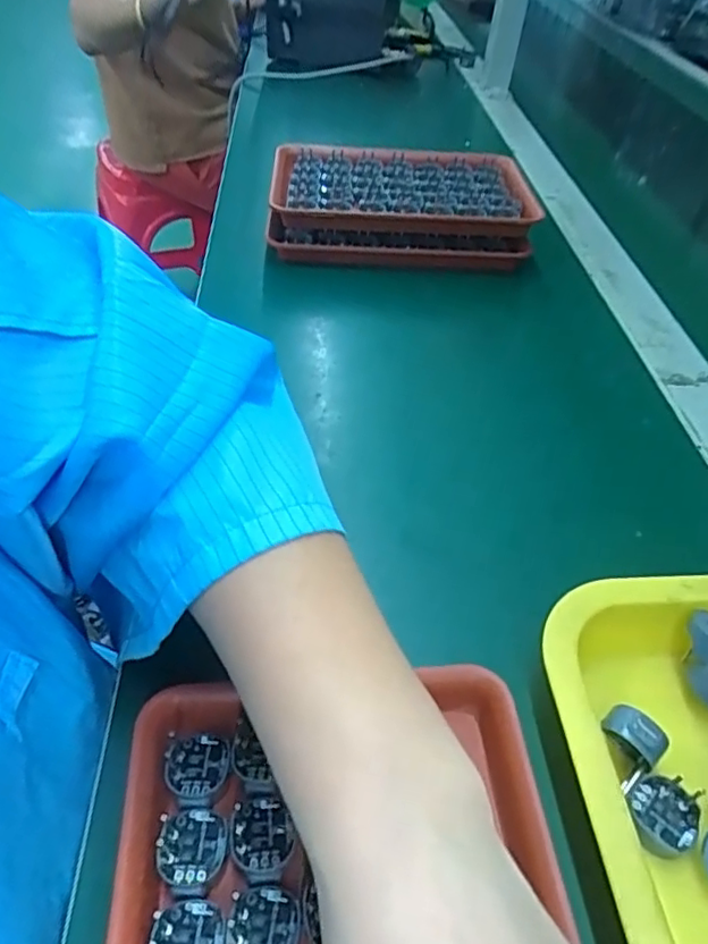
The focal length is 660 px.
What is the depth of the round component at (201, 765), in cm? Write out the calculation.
Opposite edges: (197, 734), (197, 806)
Actual span ≈ 2.9 cm
Apparent span = 806 - 734 = 72 px
Distance = focal length * actual span / apparent span = 660 * 2.9 / 72 = 26.6 cm
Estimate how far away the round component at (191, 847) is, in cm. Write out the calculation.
Opposite edges: (191, 808), (191, 896)
Actual span ≈ 3.3 cm
Apparent span = 896 - 808 = 88 px
Distance = focal length * actual span / apparent span = 660 * 3.3 / 88 = 24.8 cm
